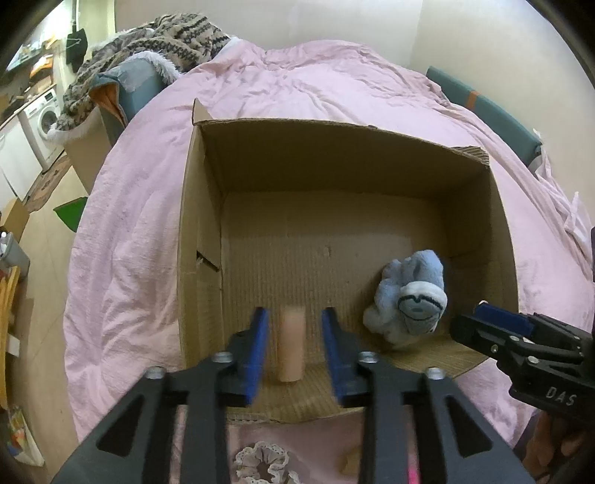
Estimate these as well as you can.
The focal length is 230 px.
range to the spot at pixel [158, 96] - 344 millimetres
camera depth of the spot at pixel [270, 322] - 198 millimetres
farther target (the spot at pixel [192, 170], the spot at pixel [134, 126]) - the spot at pixel [134, 126]
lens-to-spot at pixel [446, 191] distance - 228 millimetres
